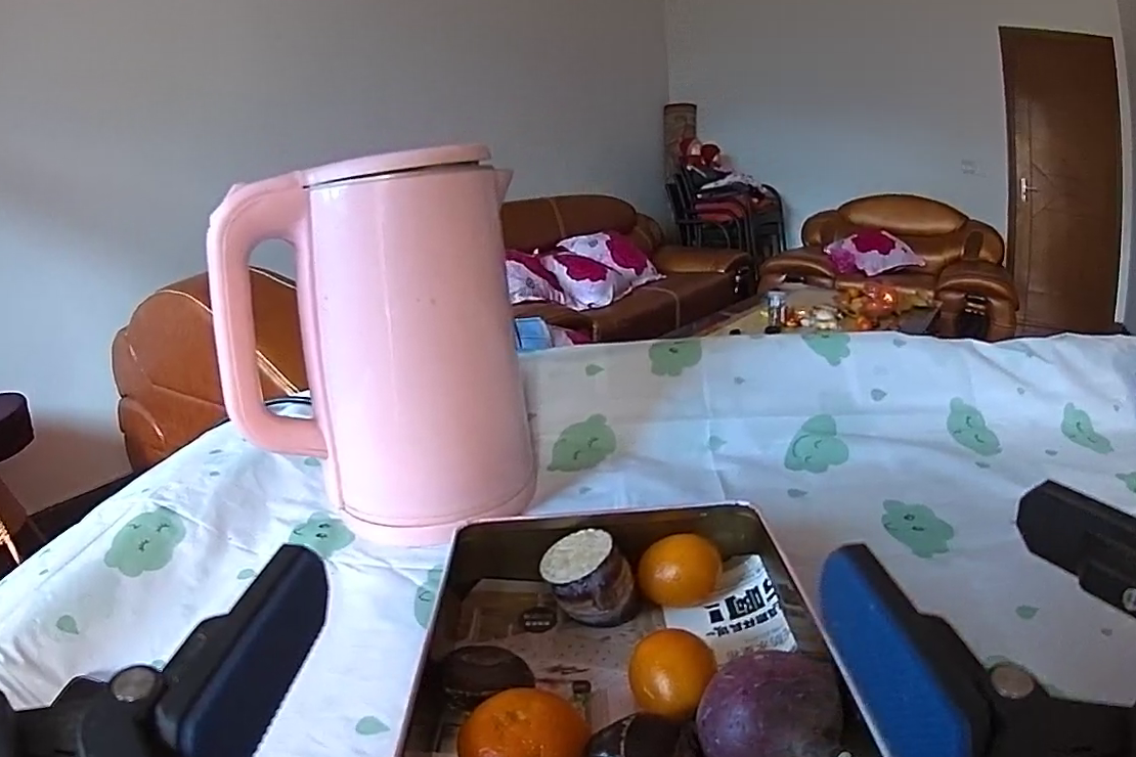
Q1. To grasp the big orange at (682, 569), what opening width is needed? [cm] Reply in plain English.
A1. About 4.0 centimeters across.

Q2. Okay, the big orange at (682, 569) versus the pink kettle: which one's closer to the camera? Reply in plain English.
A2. The big orange, I think.

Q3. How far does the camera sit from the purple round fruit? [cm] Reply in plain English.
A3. Estimated at 16.8 centimeters.

